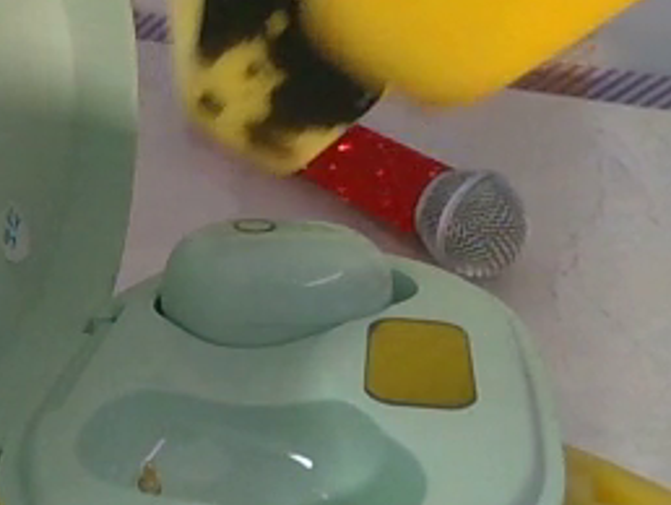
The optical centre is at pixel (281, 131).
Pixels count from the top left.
**Question:** in camera coordinates (x forward, y right, z down), what is the position of the earbud? use cm.
**Answer:** (8.7, -0.2, 1.3)

**Question:** If the camera's axes are x forward, y right, z down, what are the coordinates of the red glittery cylinder relative to the camera, in cm?
**Answer:** (52.1, 4.4, 1.9)

